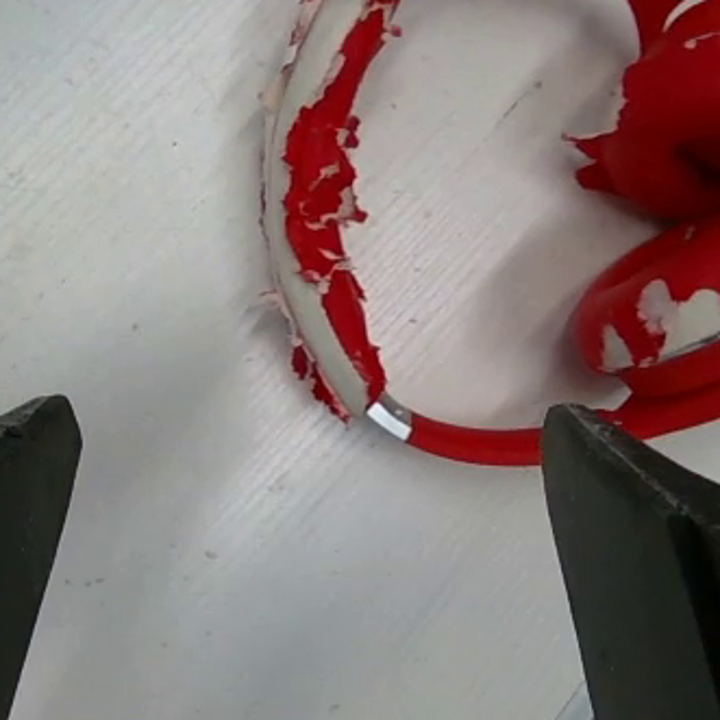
Operator: How far am I from the headband seen at [307, 185], measured at the fingertips? No need to be exact.
Robot: 97 mm
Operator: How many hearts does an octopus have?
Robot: An octopus has three hearts.
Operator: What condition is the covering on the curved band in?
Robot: Torn and peeling
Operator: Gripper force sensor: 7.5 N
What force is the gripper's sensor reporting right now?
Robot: 7.5 N
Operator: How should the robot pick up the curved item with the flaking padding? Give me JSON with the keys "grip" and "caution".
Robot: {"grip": "close gently around a smooth, intact part of the band", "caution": "avoid rubbing the flaking padding, as more pieces may come off"}
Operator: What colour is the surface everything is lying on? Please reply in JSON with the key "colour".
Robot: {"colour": "white"}
